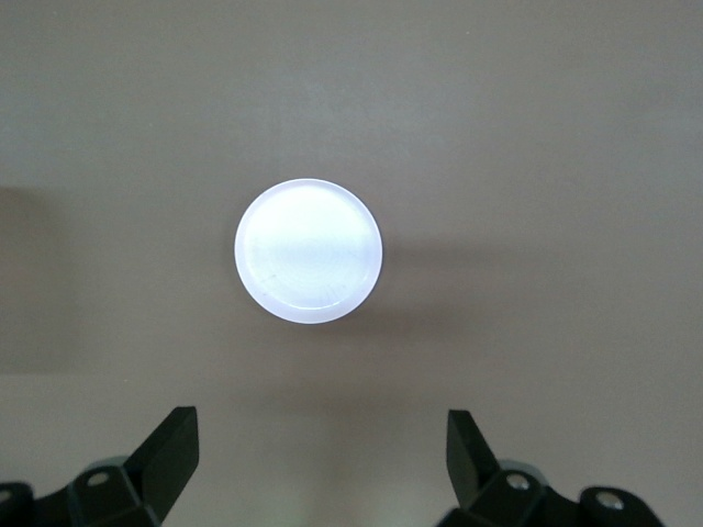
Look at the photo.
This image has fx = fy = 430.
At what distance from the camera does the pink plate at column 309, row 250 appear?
54.5 cm.
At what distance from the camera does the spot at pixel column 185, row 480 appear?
13.8 cm.
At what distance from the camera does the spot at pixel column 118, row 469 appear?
11.2 cm.
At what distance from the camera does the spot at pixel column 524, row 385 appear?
57.7 cm.
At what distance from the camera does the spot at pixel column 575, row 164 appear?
52.1 cm.
